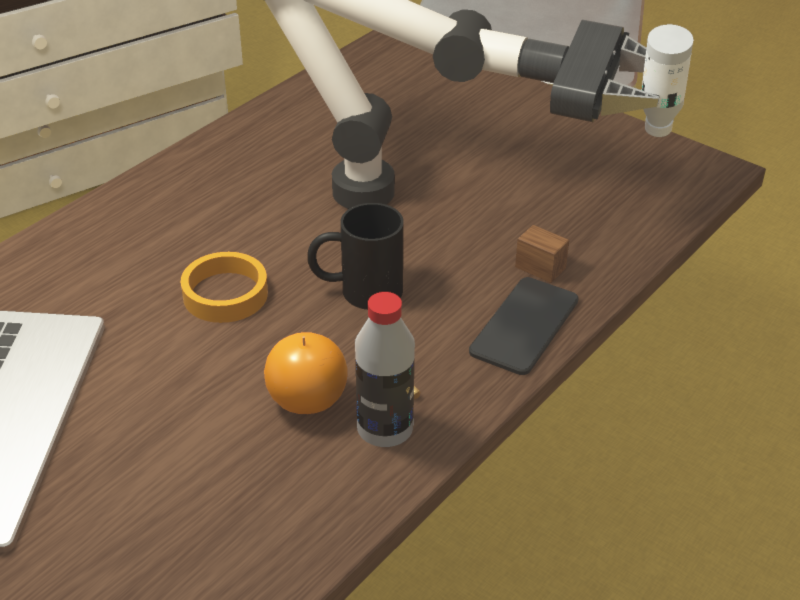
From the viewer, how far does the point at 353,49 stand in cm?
173.5

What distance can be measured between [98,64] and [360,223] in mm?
1286

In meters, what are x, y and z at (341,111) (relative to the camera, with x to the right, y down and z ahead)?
(-0.067, -0.215, 1.361)

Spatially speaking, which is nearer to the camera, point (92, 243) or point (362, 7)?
point (362, 7)

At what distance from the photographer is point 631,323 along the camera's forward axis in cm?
234.3

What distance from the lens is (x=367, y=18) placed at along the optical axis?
4.267 feet

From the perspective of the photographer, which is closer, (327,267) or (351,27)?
(327,267)

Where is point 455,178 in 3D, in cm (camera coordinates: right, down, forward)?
(6.9, -15.1, 148.6)

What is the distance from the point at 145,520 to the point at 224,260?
1.163 feet

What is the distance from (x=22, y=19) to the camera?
7.373ft

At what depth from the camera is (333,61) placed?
1331 millimetres

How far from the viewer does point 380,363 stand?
42.16 inches

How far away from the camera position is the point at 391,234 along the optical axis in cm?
124.1

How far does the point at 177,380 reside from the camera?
1.209 metres

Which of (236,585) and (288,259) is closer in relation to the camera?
(236,585)

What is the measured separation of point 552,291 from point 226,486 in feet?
1.400

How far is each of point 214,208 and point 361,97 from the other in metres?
0.228
